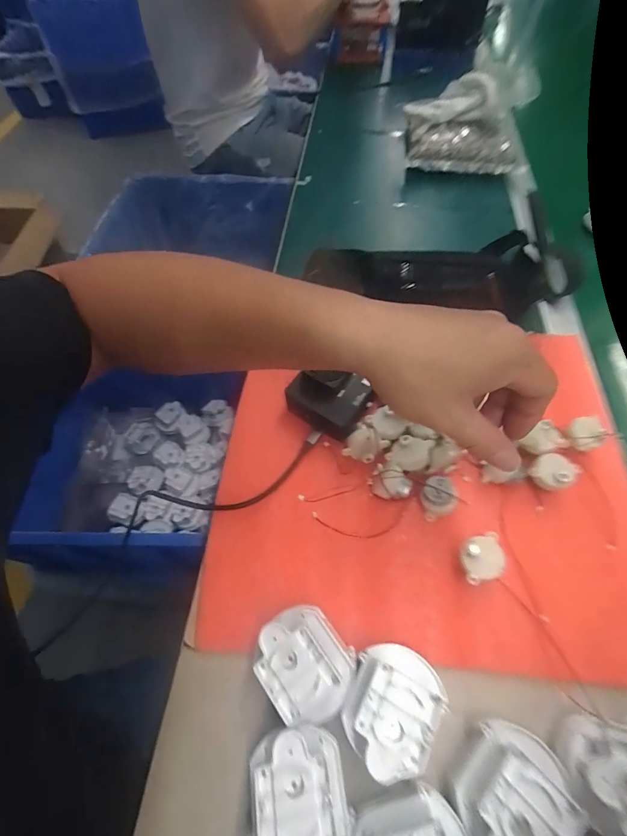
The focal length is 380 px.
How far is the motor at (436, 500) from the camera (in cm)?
33.2
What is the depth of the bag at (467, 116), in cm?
61.6
